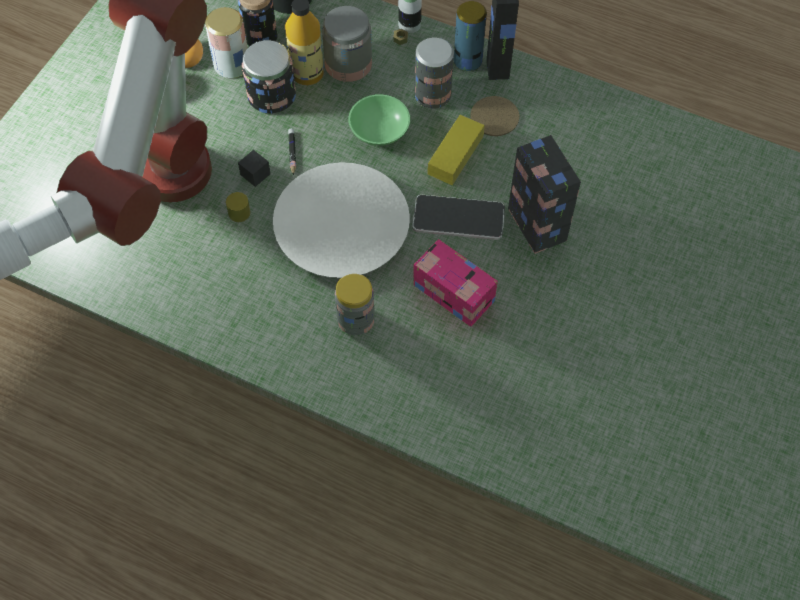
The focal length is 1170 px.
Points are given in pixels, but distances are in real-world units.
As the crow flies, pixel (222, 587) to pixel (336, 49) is 1.06m.
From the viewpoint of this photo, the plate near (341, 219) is 1.99m away.
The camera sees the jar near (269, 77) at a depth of 2.02m.
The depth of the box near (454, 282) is 1.86m.
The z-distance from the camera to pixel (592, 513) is 1.75m.
